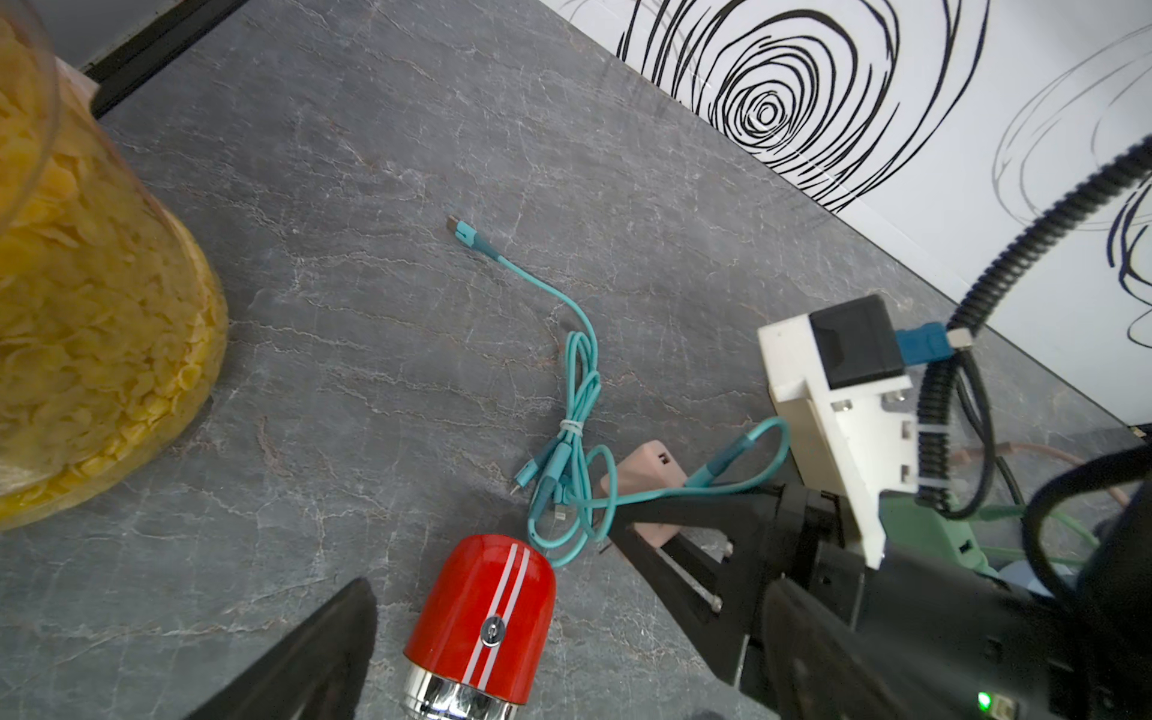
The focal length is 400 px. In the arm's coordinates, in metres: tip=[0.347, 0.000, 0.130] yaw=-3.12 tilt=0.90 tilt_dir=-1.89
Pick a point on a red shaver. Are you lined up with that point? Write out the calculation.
Red shaver: at (477, 638)
Where the gripper would land if it went straight down: (486, 563)
Offset right in the picture ≈ -0.003 m
Offset up in the picture ≈ -0.027 m
Picture right, in the arm's axes = (cos(yaw), sin(yaw)) = (cos(-3.12), sin(-3.12)) = (-1.000, -0.022)
Picture up, in the arm's axes = (-sin(yaw), cos(yaw)) = (0.022, -1.000)
Move = offset right * picture right + offset up * picture up = -0.003 * (-1.000, -0.022) + (-0.027) * (0.022, -1.000) = (0.002, 0.027) m
Goal = tip + move = (0.347, 0.000) + (0.002, 0.027) = (0.349, 0.027) m
Distance to move = sqrt(0.002^2 + 0.027^2) = 0.027 m
Lined up (within 0.02 m)? 0.027 >= 0.02, so no
